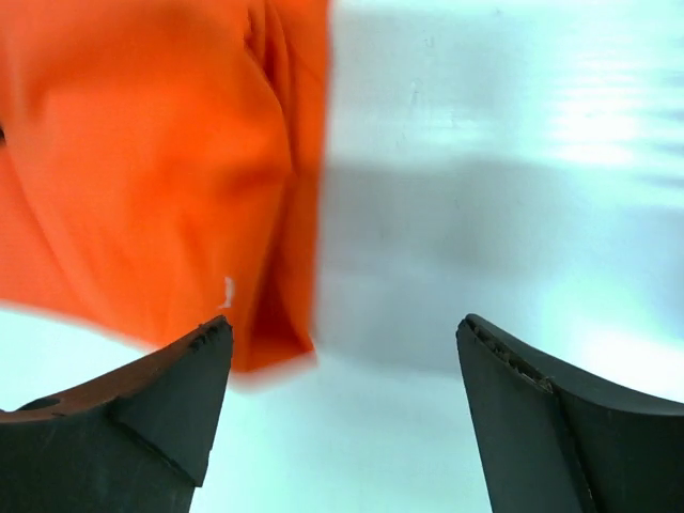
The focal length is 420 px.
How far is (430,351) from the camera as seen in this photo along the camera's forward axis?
19.9 centimetres

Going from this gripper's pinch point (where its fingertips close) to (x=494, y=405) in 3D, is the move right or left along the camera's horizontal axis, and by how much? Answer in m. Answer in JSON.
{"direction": "right", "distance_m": 0.041}

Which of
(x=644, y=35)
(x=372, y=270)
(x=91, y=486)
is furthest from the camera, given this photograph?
(x=372, y=270)

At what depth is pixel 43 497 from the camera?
0.060 meters

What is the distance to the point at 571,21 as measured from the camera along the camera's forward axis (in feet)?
0.464

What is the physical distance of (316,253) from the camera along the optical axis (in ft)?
0.666

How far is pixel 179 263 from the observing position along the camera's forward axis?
8.04 inches

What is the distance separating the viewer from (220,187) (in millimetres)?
185

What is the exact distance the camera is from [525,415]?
0.093 m

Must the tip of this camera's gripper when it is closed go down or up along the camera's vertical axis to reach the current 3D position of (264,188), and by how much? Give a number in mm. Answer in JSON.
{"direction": "up", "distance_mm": 54}

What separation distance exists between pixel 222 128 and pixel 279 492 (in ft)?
0.733

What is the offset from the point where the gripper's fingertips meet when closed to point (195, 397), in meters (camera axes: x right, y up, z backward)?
(-0.039, -0.013, 0.037)

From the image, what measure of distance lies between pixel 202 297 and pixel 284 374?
0.214ft

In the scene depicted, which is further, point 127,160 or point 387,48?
point 127,160

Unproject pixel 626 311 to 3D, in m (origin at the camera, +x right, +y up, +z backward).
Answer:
(0.111, -0.021, -0.165)

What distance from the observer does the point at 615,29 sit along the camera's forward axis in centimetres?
13.8

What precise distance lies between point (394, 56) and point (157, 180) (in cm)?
11.9

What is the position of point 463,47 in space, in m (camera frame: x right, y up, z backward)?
(0.043, 0.079, -0.155)

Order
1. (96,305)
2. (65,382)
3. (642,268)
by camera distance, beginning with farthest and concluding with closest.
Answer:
(65,382) > (96,305) > (642,268)

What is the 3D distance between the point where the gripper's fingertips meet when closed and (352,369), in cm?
7.7

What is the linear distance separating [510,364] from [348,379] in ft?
0.431

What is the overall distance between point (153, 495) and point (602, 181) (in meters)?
0.169

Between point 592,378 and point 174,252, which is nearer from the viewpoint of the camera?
point 592,378

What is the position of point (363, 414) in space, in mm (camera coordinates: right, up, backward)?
(9, -83, -224)

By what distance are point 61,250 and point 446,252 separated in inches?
8.22

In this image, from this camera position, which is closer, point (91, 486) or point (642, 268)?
point (91, 486)

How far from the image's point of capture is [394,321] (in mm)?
200
